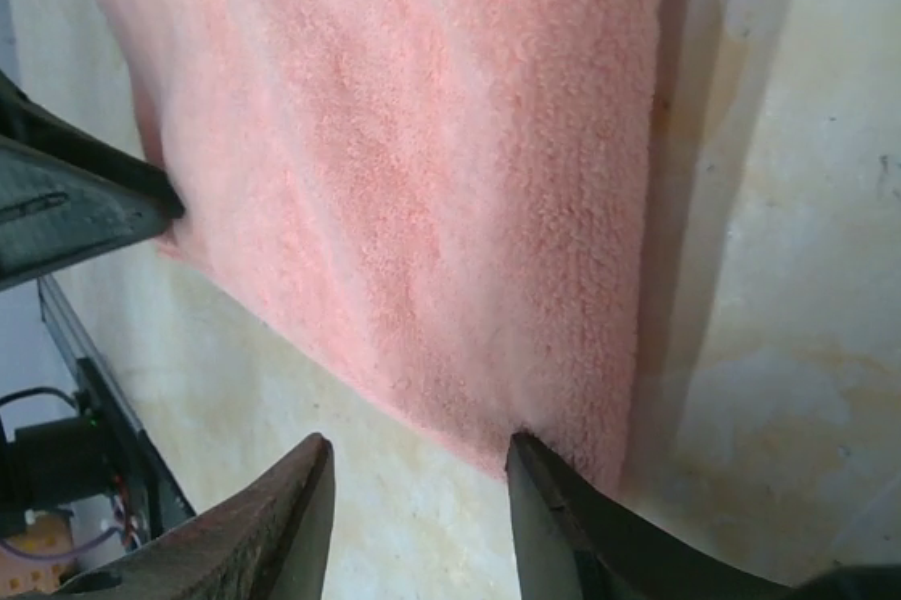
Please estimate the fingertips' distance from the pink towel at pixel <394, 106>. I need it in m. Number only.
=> 0.074
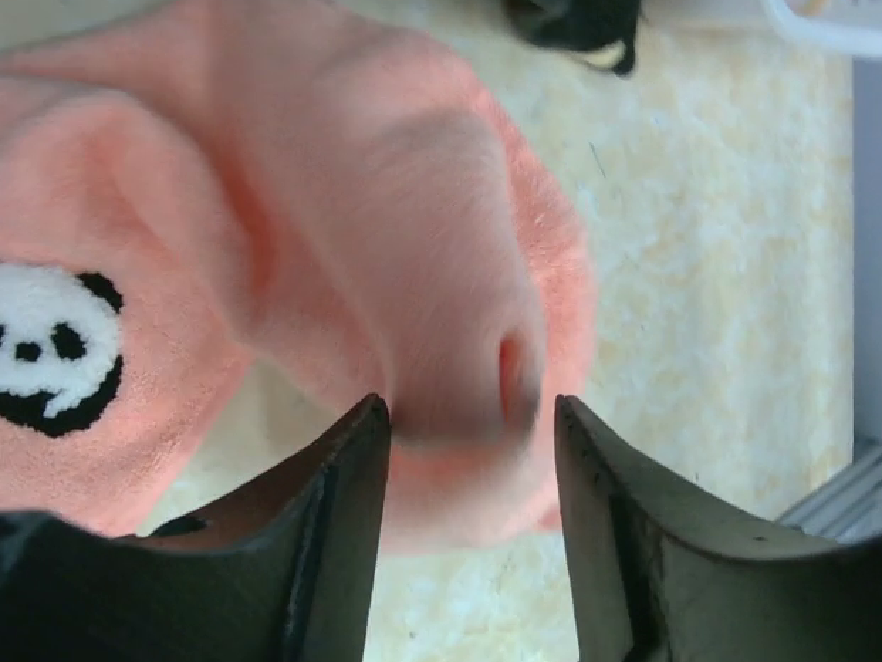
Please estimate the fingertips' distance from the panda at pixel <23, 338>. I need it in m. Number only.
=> 0.174
